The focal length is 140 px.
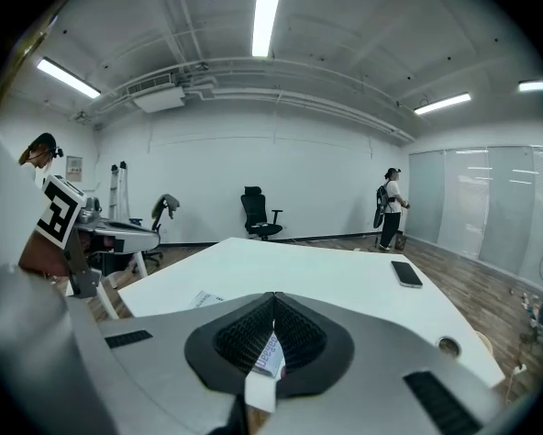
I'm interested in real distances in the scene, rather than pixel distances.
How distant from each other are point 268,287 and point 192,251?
2.497 meters

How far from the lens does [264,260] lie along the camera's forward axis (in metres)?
0.525

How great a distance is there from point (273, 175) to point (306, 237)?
1450mm

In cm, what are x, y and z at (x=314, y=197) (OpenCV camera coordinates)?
(87.7, -41.0, 276.4)

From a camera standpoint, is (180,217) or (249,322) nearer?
(249,322)

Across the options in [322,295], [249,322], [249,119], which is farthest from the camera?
[249,119]

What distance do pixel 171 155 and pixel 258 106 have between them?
191.0 centimetres

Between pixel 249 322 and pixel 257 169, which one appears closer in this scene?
pixel 249 322

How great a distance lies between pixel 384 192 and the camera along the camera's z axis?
218.8cm

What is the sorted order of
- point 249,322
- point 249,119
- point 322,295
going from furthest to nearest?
point 249,119 → point 322,295 → point 249,322

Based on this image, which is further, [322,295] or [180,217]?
[180,217]

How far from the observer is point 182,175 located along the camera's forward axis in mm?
2320

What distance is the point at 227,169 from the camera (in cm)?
242.5

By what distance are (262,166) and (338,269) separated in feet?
7.885

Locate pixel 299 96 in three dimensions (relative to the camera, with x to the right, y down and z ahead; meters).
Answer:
(0.450, -2.036, 1.893)

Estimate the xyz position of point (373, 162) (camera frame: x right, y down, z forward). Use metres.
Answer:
(2.510, -1.379, 2.828)

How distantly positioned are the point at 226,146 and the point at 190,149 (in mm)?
688

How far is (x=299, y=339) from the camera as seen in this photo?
8.0cm

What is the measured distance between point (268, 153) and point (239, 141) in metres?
0.574

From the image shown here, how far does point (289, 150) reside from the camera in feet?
8.319

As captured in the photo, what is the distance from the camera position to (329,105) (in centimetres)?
203.0

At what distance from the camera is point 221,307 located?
88mm

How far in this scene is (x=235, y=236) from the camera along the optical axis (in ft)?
8.729
